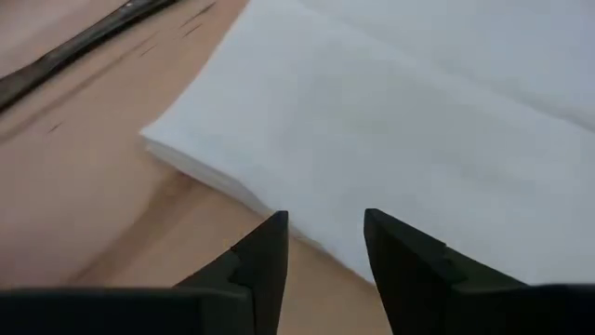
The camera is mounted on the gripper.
I want the one farther from the camera, the spot at (367, 227) or the thin dark utensil at (75, 51). The thin dark utensil at (75, 51).
Please report the distance between the lens and the spot at (511, 78). A rough figure will do. 7 inches.
Is the spot at (335, 93) more than 10 inches from where the picture was taken? (Y/N) N.
